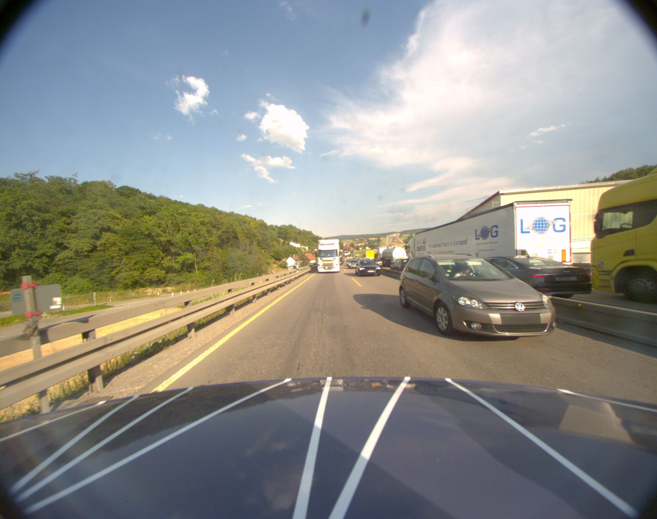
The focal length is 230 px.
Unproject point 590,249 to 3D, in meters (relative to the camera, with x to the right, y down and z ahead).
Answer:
(8.82, -0.42, 7.80)

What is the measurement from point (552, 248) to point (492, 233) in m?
2.48

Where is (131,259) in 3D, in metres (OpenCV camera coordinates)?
(-53.73, -0.83, 62.43)

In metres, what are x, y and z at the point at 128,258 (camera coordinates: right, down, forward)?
(-54.18, -1.08, 62.23)

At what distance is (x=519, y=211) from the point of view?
10811 mm

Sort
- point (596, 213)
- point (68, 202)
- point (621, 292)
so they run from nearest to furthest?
point (621, 292) < point (596, 213) < point (68, 202)

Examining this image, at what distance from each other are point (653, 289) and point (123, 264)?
79297 millimetres

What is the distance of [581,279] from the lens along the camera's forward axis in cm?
616

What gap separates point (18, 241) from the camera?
51573mm

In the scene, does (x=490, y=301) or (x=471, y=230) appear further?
(x=471, y=230)

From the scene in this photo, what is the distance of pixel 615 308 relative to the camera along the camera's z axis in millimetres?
6642

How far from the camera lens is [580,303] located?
6909mm

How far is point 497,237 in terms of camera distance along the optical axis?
12.0 m

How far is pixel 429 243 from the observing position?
68.1ft

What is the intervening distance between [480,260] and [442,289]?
10.7 meters

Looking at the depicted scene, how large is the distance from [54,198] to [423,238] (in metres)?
95.8

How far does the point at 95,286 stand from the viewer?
57.9 m

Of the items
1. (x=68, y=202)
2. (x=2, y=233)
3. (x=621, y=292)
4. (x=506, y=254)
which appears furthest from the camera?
(x=68, y=202)

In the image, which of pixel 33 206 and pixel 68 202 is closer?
pixel 33 206

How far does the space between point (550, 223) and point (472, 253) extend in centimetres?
397

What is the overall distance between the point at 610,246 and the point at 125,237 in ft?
263

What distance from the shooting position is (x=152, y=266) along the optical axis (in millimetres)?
62237

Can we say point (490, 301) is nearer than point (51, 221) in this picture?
Yes
